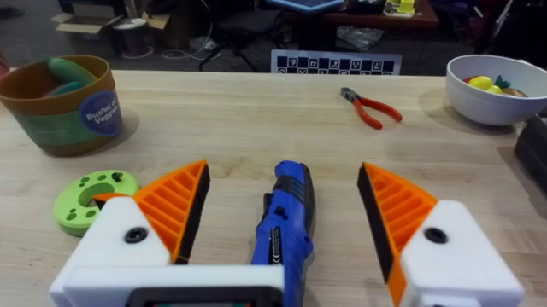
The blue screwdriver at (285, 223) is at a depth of 0.300 metres.
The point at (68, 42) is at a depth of 3.368 metres.
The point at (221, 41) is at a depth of 3.217 metres.
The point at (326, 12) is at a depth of 1.345 metres.
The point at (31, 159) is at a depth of 0.437 metres.
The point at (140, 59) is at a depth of 3.010 metres.
